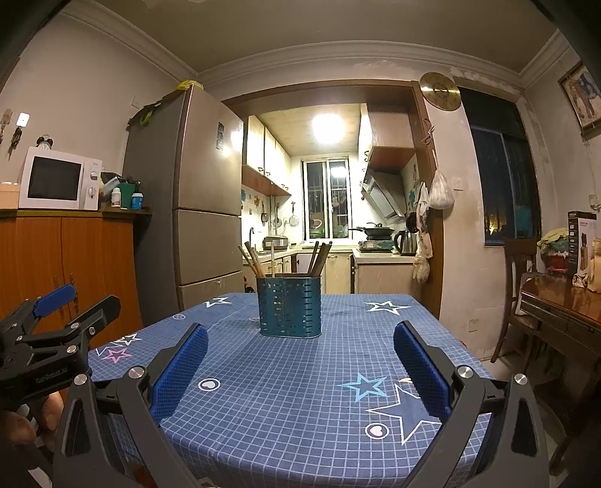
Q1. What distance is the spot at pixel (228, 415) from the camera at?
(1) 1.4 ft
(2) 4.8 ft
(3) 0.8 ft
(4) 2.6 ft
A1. 3

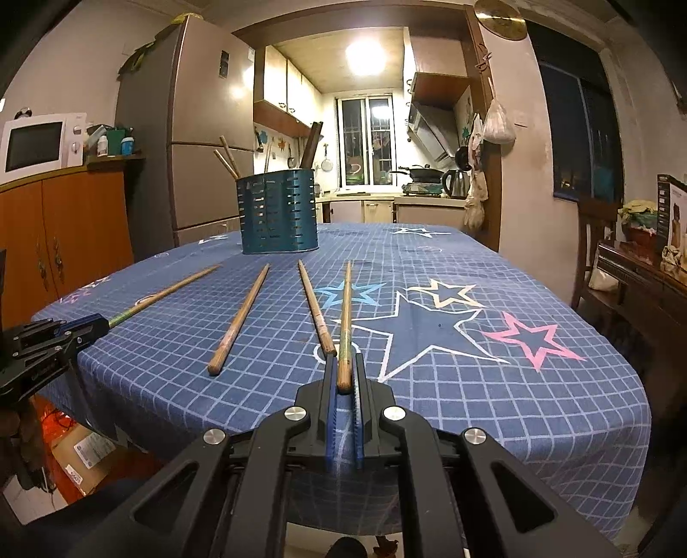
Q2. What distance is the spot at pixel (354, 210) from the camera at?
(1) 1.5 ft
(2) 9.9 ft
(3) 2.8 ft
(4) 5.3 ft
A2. 2

